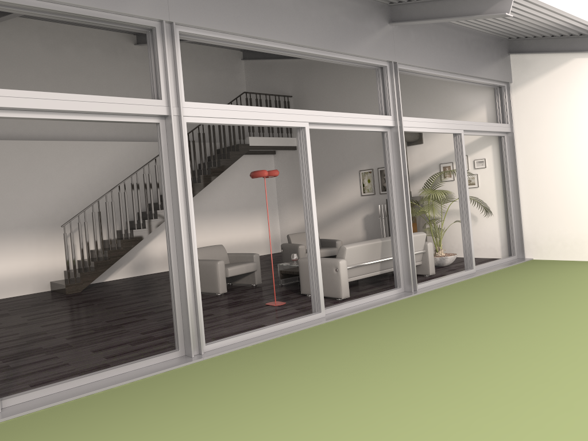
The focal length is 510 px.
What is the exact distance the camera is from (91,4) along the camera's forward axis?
4.17 meters

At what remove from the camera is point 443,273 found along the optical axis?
8149 mm

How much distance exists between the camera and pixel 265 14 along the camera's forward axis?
5344 mm

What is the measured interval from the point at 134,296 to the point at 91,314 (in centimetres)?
132

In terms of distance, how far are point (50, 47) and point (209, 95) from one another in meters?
4.11

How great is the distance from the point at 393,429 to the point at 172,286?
249 cm

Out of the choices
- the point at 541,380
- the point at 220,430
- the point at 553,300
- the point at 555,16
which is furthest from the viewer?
the point at 555,16

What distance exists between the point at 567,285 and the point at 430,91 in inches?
194

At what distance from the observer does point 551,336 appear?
14.3 ft

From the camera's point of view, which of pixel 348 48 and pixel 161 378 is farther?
pixel 348 48

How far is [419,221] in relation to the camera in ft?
32.0

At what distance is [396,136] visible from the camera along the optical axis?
673cm

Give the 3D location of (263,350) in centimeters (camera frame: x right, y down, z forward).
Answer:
(-28, 138, 468)

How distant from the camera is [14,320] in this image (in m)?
7.25

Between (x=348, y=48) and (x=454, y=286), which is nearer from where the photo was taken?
(x=348, y=48)

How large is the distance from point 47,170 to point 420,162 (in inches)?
296

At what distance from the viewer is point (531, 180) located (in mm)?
8681

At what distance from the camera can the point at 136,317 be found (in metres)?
6.73

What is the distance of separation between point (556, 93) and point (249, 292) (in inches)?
232

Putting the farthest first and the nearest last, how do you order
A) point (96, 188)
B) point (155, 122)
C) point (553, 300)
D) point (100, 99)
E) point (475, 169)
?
point (96, 188) > point (475, 169) > point (553, 300) > point (155, 122) > point (100, 99)

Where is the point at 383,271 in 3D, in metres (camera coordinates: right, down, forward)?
(1.30, 1.03, 7.35)

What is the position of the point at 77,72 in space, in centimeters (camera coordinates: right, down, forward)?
(-498, -296, 1170)

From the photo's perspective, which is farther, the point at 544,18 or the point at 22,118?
the point at 544,18
